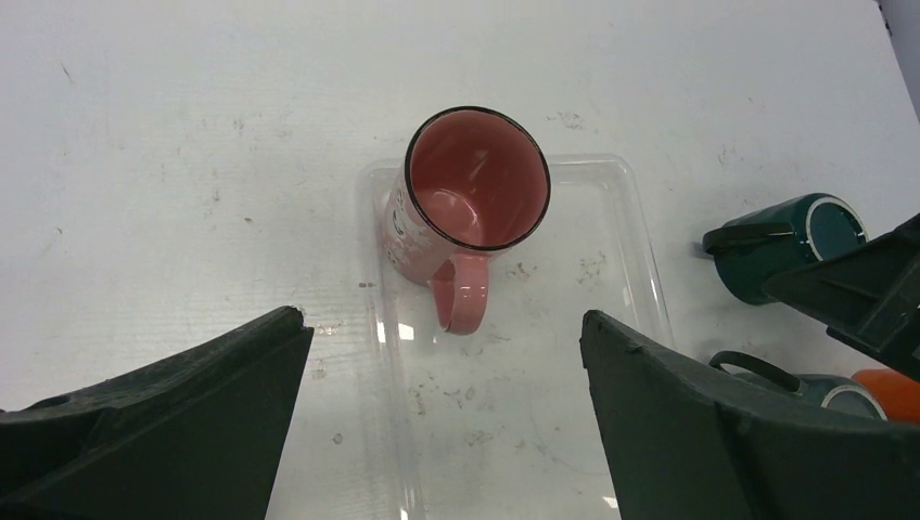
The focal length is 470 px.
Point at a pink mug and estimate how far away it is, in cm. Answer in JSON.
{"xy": [468, 203], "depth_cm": 37.4}
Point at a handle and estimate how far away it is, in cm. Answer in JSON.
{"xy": [458, 284], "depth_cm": 25.6}
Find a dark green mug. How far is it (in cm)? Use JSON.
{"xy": [806, 230], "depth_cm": 37.3}
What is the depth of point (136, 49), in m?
0.346
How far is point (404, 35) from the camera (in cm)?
41.2
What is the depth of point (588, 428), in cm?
37.3
